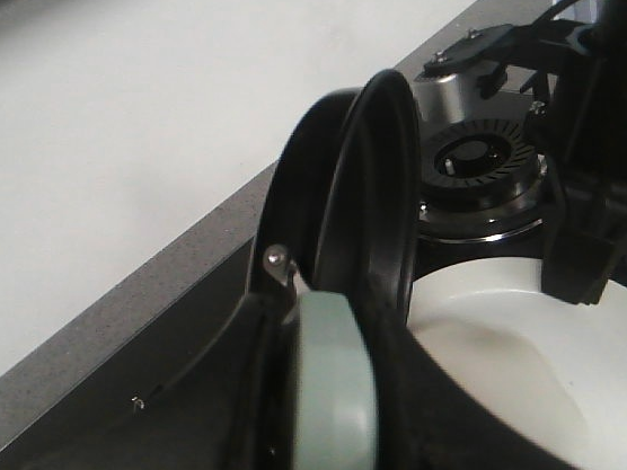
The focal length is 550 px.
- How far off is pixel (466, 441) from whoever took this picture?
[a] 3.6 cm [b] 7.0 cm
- [b] 7.0 cm
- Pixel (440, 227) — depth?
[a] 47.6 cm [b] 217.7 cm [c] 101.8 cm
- [a] 47.6 cm
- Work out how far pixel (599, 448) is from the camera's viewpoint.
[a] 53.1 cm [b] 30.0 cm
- [b] 30.0 cm
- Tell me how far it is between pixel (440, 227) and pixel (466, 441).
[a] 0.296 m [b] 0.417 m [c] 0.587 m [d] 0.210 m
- [b] 0.417 m
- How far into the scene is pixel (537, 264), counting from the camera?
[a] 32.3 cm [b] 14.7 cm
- [a] 32.3 cm
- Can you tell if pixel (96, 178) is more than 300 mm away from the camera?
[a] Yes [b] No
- [a] Yes
